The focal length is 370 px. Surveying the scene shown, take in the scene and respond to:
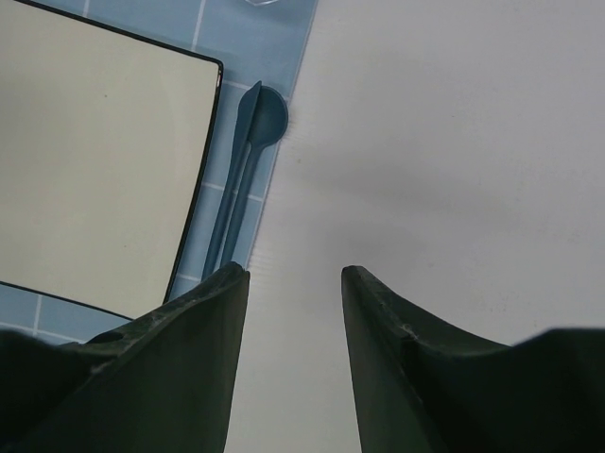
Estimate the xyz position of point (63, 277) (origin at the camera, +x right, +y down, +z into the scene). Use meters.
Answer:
(-0.196, 0.045, 0.305)

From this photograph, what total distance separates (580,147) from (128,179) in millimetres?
374

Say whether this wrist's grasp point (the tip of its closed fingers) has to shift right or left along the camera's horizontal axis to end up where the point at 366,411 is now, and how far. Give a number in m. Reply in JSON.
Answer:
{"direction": "right", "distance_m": 0.021}

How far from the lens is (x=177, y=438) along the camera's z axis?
7.2 cm

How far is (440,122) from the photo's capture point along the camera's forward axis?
0.986 ft

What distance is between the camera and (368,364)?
0.327 ft

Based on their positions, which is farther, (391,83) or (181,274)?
(181,274)

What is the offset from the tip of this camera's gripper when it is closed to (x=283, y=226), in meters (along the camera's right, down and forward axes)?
(-0.012, -0.017, 0.162)

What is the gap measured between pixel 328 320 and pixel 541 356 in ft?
0.994

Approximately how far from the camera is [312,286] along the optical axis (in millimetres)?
323

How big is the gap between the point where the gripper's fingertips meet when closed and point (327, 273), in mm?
176

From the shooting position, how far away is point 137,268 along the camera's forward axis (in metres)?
0.305

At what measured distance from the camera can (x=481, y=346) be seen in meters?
0.067

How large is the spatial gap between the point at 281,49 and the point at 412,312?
0.826 ft

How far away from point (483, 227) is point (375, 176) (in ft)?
0.349

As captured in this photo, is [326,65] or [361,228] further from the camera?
[361,228]

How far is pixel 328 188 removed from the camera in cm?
30.7

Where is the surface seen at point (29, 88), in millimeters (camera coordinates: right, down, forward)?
(-203, -102, 276)

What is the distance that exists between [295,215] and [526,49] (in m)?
0.227

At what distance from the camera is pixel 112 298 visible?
1.015 ft

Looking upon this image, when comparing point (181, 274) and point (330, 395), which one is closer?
point (181, 274)

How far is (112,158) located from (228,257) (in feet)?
0.391

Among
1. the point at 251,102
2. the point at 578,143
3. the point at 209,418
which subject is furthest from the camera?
the point at 578,143

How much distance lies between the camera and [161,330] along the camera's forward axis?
0.257 ft

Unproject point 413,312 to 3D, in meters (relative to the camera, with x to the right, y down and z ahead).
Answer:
(0.028, 0.022, 0.092)

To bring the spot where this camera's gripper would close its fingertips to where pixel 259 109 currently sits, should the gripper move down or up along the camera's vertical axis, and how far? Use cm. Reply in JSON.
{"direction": "up", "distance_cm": 10.5}

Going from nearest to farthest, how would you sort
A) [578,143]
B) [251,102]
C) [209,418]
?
[209,418]
[251,102]
[578,143]
